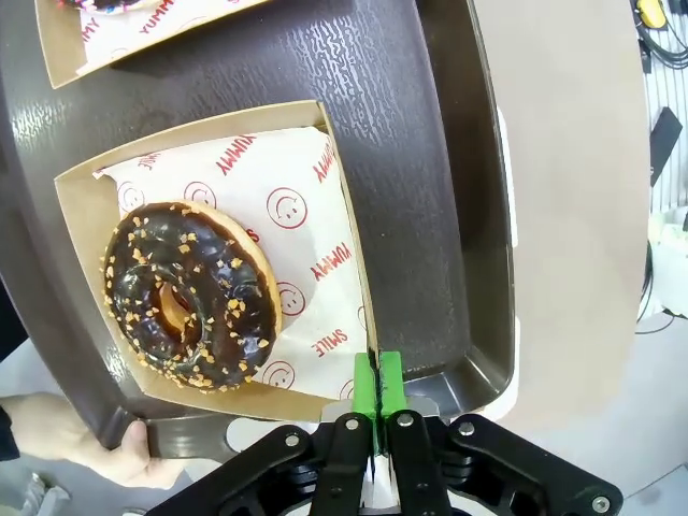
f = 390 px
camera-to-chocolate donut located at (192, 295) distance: 161 mm.
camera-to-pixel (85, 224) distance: 194 mm.
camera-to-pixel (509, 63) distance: 355 mm.
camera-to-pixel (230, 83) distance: 189 mm.
